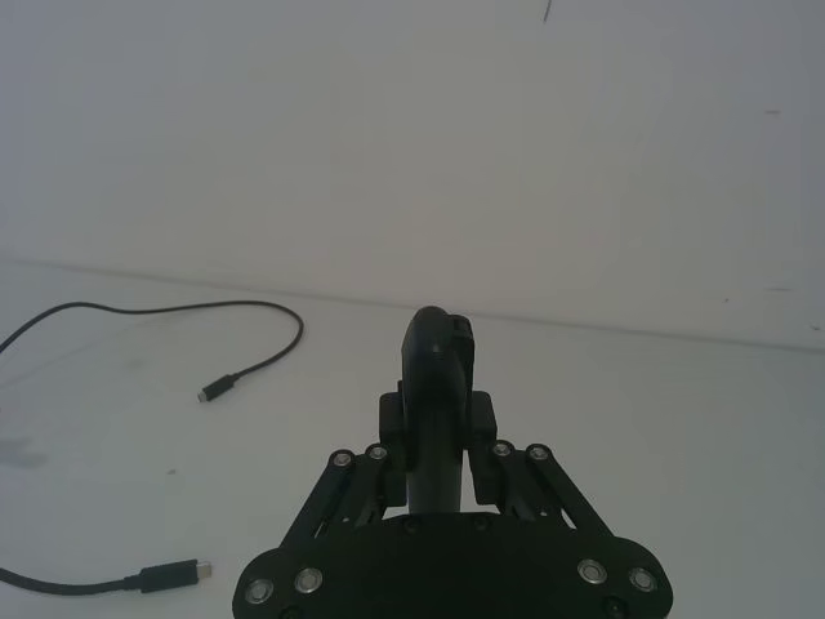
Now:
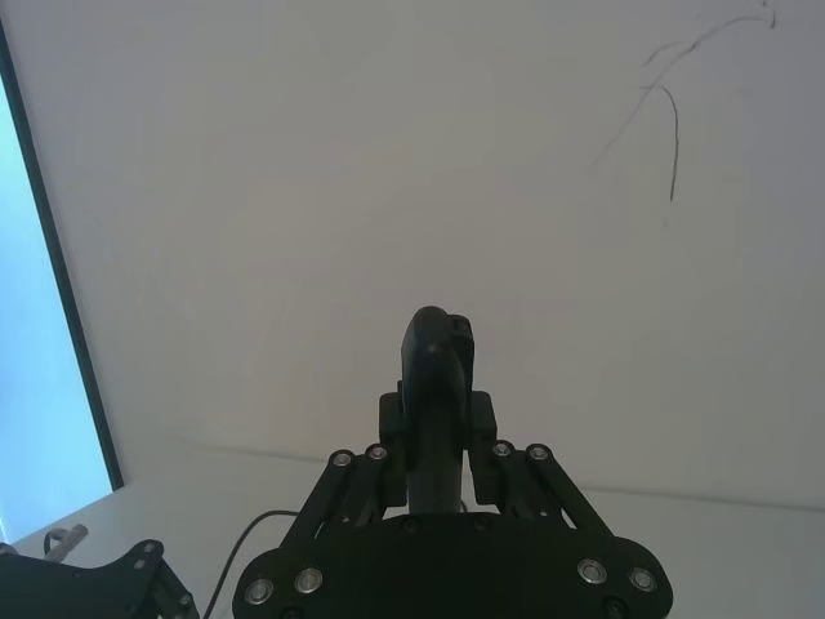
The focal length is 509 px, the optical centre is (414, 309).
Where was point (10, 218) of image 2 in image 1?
out of view
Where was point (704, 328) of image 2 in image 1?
[555, 161]
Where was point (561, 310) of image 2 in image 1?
[427, 127]
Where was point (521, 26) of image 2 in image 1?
out of view
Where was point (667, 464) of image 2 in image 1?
[502, 290]
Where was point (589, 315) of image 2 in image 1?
[454, 136]
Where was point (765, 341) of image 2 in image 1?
[603, 178]
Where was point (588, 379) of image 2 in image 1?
[444, 204]
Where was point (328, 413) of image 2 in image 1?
[166, 224]
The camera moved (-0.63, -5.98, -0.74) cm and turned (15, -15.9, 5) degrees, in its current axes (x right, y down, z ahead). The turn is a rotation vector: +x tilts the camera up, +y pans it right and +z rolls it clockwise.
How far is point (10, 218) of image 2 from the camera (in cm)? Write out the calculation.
Same point in image 1: out of view, so can't triangulate
Depth by eye ≈ 94.0 cm
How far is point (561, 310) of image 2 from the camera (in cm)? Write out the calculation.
Same point in image 1: (427, 127)
Lens distortion: small
Without the rotation = (427, 127) rotated by (-15, 15.9, -5) degrees = (558, 257)
Shift in y = 257 - 310 = -53 px
Pixels from centre = 257 - 309 = -52 px
Depth = (focal length · move down - pixels from centre · move ahead) / shift = (509 · (-5.98) - (-52) · (-0.74)) / (-53) = (-3043.82 - 38.48) / (-53) = -3082.3 / (-53) = 58.2 cm
